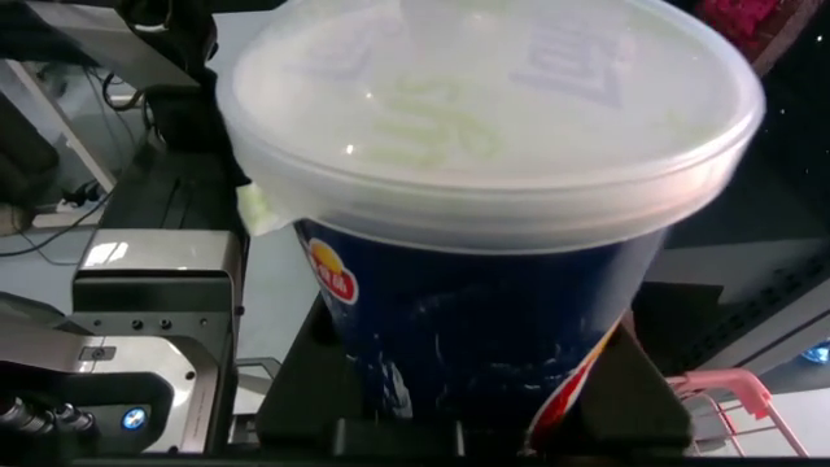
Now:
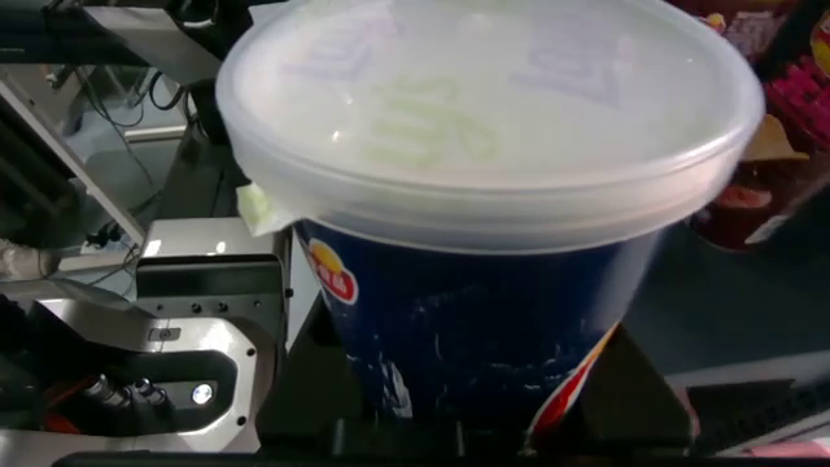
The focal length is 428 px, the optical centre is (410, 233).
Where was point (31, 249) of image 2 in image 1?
[5, 205]
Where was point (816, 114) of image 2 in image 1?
[743, 19]
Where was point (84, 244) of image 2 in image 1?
[61, 202]
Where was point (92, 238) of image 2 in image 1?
[70, 196]
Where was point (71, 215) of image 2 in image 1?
[50, 174]
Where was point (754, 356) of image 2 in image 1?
[683, 249]
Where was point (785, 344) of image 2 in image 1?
[712, 243]
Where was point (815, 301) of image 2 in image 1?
[742, 213]
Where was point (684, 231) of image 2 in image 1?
hidden
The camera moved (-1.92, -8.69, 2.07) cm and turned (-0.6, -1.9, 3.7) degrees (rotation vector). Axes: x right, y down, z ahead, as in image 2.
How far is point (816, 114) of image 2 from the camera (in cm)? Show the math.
Match in image 1: (743, 19)
Lens distortion: small
Corrected for the turn = (743, 19) rotated by (0.6, 1.9, -3.7) degrees = (753, -15)
Disparity in y = -15 − 114 = -129 px
Pixels from centre = -15 − 233 = -248 px
Depth = (focal length × move down − pixels from centre × move ahead) / disparity = (428 × (-8.69) − (-248) × 2.07) / (-129) = (-3719.32 − (-513.36)) / (-129) = -3205.96 / (-129) = 24.9 cm
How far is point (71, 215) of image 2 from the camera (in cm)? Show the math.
Match in image 1: (50, 174)
Lens distortion: small
Corrected for the turn = (50, 174) rotated by (0.6, 1.9, -3.7) degrees = (70, 193)
Disparity in y = 193 − 215 = -22 px
Pixels from centre = 193 − 233 = -40 px
Depth = (focal length × move down − pixels from centre × move ahead) / disparity = (428 × (-8.69) − (-40) × 2.07) / (-22) = (-3719.32 − (-82.8)) / (-22) = -3636.52 / (-22) = 165.3 cm
